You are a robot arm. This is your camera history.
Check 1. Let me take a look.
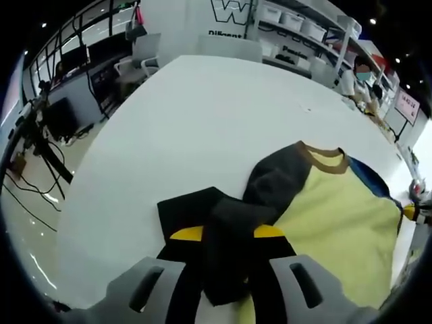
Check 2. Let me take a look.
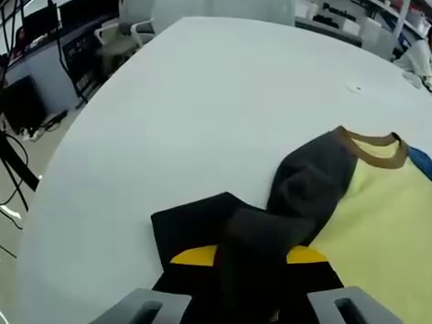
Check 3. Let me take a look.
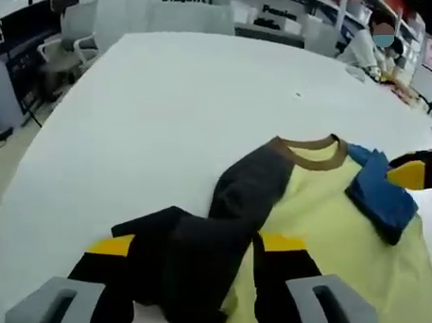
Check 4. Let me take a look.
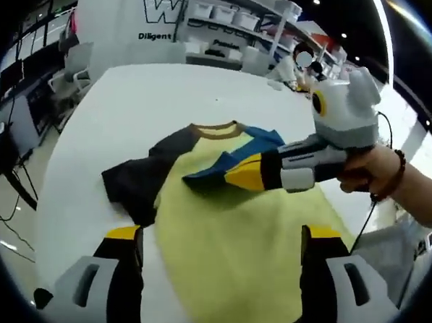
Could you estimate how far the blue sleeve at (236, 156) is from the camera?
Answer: 12.1 inches
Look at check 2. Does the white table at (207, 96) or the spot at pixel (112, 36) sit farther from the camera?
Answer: The spot at pixel (112, 36)
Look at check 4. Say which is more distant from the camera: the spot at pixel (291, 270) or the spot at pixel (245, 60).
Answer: The spot at pixel (245, 60)
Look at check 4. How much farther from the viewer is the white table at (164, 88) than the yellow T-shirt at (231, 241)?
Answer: 11.7 inches
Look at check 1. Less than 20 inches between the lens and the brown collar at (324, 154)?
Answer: Yes
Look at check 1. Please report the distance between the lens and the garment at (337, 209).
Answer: 5.4 inches
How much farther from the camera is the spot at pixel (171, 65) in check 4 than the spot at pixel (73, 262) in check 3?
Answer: 26.2 inches
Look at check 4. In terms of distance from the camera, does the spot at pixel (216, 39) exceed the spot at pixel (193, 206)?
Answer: Yes
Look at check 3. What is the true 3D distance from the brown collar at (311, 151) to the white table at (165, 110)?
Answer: 8.9 inches
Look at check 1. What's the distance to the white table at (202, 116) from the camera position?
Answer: 9.6 inches
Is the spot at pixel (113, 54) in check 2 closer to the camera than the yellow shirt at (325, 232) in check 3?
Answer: No
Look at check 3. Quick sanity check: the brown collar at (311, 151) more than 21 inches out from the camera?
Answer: No
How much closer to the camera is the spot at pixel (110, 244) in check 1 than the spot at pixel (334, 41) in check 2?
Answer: 20.4 inches
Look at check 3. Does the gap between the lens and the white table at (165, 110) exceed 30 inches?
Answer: No
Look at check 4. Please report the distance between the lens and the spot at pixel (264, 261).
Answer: 6.9 inches
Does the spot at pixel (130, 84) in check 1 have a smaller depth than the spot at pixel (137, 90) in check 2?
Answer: No
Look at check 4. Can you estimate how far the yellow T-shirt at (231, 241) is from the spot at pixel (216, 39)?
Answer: 117.2 inches
